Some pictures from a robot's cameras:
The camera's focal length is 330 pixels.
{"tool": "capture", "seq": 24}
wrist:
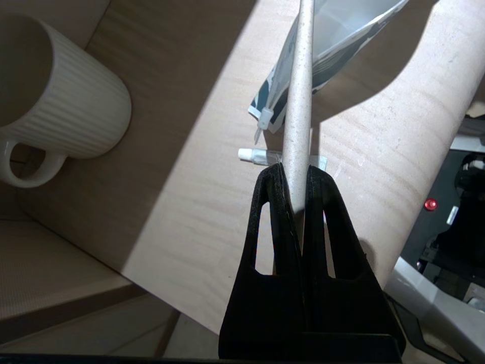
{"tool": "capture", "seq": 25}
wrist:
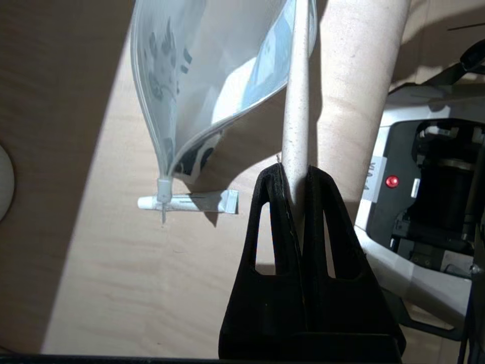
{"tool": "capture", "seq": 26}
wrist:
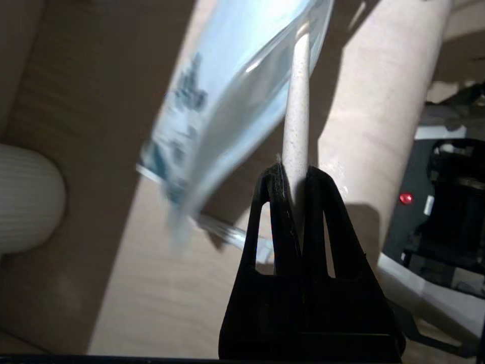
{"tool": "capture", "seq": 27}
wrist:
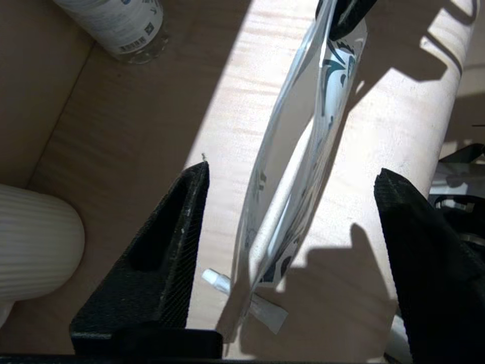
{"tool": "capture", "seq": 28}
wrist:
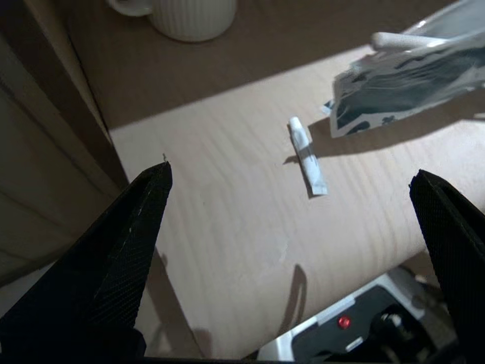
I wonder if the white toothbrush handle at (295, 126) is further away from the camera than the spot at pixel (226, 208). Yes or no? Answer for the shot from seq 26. No.
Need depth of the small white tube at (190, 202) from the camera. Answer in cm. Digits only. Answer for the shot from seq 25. 24.5
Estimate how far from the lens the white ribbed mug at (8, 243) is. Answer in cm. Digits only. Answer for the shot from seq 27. 23.0
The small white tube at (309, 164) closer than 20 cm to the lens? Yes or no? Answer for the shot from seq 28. No.
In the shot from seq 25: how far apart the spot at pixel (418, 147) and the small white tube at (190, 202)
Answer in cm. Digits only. 64.5
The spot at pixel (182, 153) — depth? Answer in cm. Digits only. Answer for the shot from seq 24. 30.2
